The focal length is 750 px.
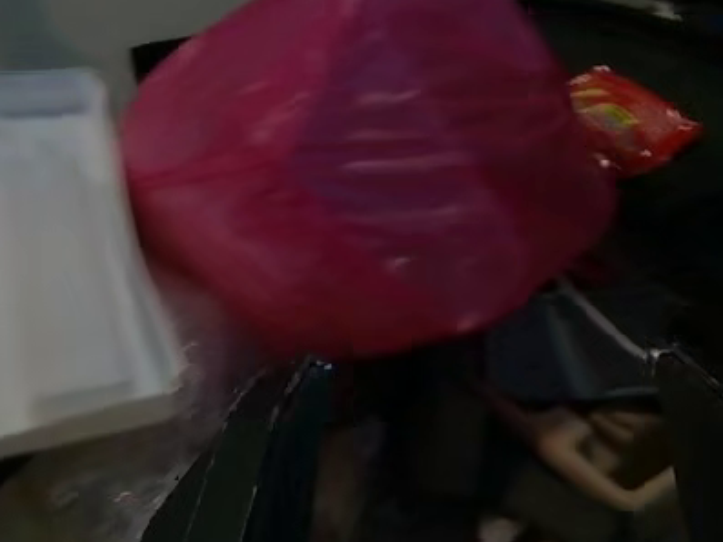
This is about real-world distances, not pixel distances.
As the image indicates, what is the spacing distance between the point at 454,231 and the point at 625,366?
121 mm

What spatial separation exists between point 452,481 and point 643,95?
197 millimetres

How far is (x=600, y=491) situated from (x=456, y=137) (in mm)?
139

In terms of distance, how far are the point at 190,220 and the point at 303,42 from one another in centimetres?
6.9

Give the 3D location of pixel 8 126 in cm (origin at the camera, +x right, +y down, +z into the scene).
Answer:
(-13.7, -5.7, 30.0)

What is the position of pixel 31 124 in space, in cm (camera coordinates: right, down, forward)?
(-13.0, -5.8, 30.4)

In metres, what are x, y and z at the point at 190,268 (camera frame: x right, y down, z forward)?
(-0.059, -0.001, 0.262)

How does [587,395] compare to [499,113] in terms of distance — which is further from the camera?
[587,395]

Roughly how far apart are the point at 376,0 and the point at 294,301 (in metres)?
0.096

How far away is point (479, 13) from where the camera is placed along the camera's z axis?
0.244 metres

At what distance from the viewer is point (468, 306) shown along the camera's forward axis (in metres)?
0.234

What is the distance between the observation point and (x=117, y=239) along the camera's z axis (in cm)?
25.6

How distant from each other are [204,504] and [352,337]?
0.519ft

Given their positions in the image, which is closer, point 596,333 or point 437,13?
point 437,13

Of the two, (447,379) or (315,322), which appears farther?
(447,379)

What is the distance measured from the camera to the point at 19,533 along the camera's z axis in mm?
211

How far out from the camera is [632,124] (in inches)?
12.76

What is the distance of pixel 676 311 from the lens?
0.316m

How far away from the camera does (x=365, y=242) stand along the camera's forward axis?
221 millimetres

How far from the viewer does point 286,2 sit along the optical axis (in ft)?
0.809

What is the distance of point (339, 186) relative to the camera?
219 mm
